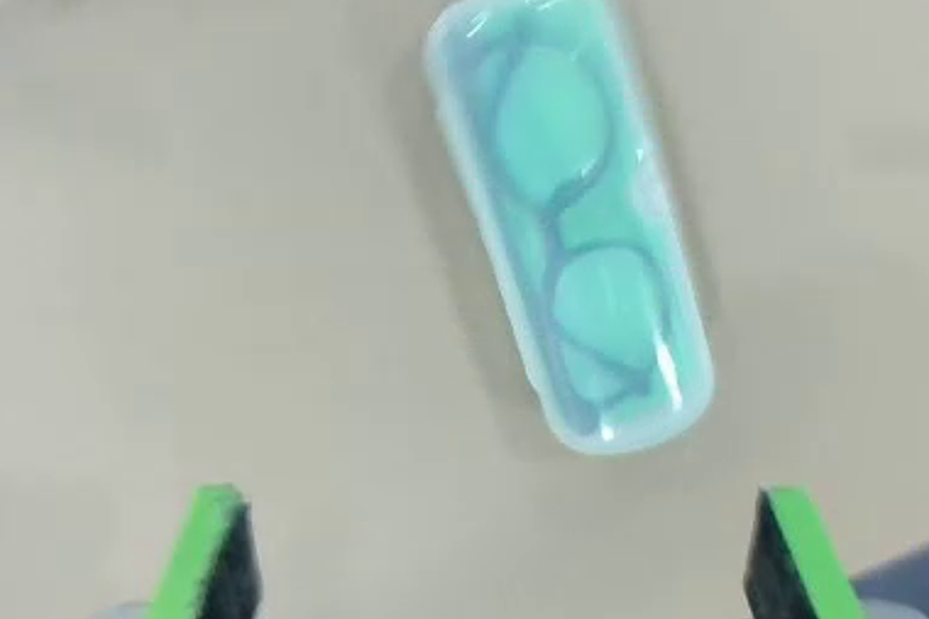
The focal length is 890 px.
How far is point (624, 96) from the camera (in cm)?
27.9
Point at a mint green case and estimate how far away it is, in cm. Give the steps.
Position in the image: (551, 138)
Edge pixels: (485, 242), (668, 186)
Apparent size = sqrt((668 - 485)^2 + (242 - 186)^2) = 191 px
Actual size: about 6.4 cm
Depth = focal length * actual size / apparent size = 890 * 6.4 / 191 = 29.8 cm
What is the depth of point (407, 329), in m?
0.311
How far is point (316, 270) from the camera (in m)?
0.301
